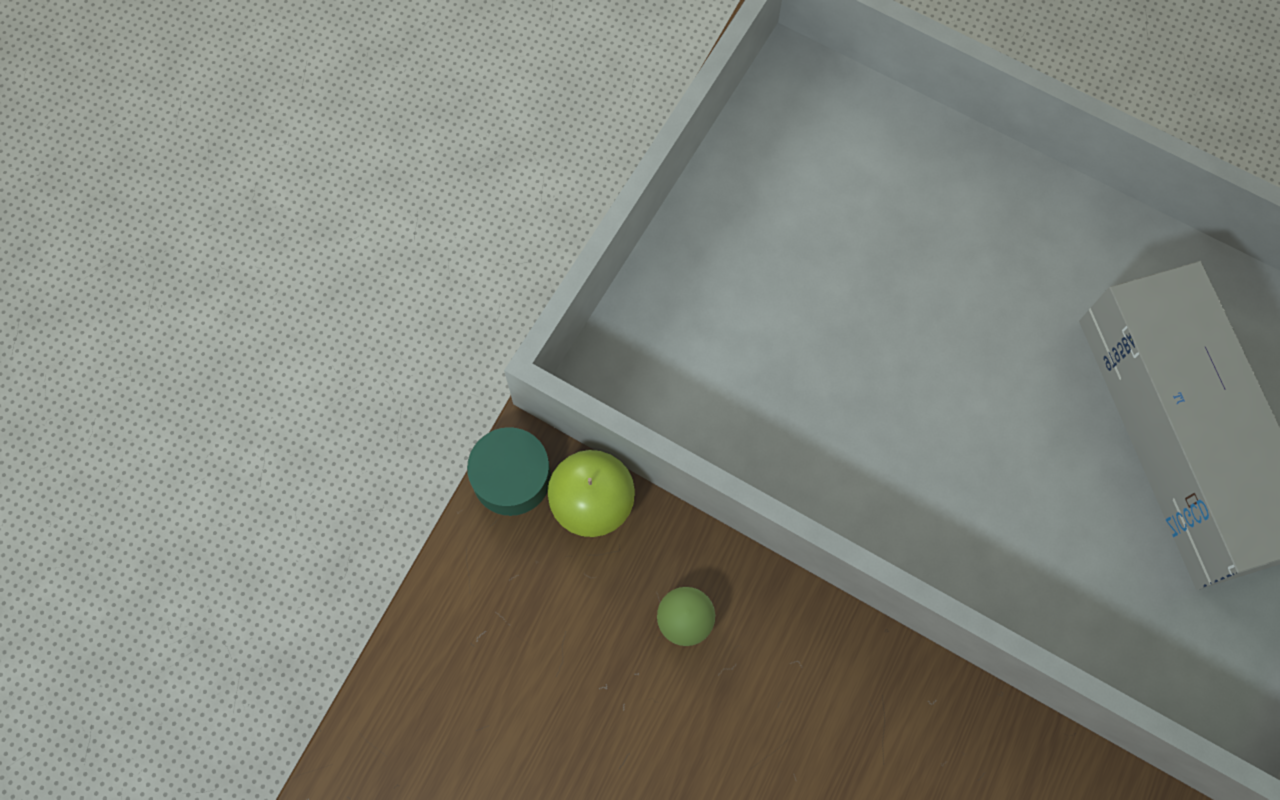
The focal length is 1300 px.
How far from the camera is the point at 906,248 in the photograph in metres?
0.996

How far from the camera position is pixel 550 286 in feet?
5.633

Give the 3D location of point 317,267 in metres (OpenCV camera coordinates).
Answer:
(-0.429, -0.176, 1.723)

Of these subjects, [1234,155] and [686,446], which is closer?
[686,446]

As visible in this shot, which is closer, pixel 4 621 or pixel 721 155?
pixel 721 155

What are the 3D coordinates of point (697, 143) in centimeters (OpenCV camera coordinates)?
(4.5, -20.0, 101.2)

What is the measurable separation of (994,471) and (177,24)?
1.407m

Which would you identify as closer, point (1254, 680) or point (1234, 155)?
point (1254, 680)

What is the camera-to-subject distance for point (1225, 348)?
0.901 m

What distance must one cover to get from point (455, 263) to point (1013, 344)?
930 mm

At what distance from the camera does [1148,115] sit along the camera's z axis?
1.803 metres

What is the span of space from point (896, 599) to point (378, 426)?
946 millimetres

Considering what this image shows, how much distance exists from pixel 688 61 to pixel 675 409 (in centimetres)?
99.7

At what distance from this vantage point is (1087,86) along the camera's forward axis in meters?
1.817

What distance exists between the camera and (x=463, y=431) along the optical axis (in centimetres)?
165.4

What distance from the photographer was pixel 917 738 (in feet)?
2.904

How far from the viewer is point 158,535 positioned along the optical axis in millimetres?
1609
